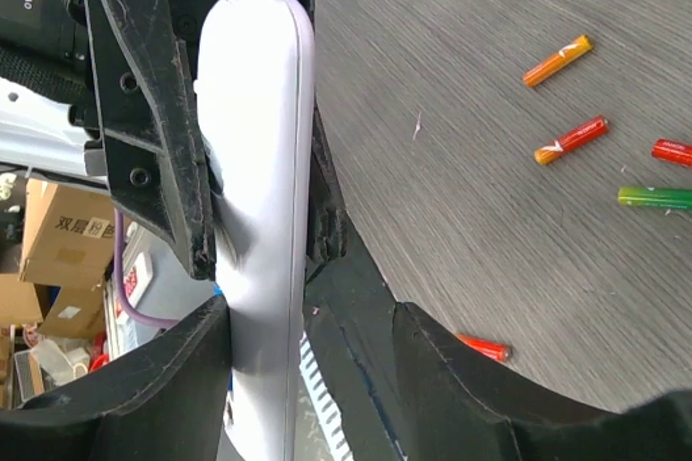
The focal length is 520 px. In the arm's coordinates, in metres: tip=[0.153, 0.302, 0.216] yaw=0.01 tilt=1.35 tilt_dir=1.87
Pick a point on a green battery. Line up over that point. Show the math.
Green battery: pixel (630, 196)
Going straight down, the gripper lands at: (613, 359)
Offset right in the image ≈ 0.028 m
Offset up in the image ≈ 0.082 m
Image right, in the arm's axes = (cos(yaw), sin(yaw)) = (cos(0.01), sin(0.01)) = (1.000, 0.010)
Image up, in the arm's axes = (-sin(yaw), cos(yaw)) = (-0.010, 1.000)
Move = offset right * image right + offset up * image up = 0.028 * (1.000, 0.010) + 0.082 * (-0.010, 1.000) = (0.027, 0.082) m
Target = tip + move = (0.153, 0.302) + (0.027, 0.082) = (0.180, 0.384) m
Length of the move = sqrt(0.027^2 + 0.082^2) = 0.086 m
Lined up before the move (within 0.02 m)? 0.086 >= 0.02, so no
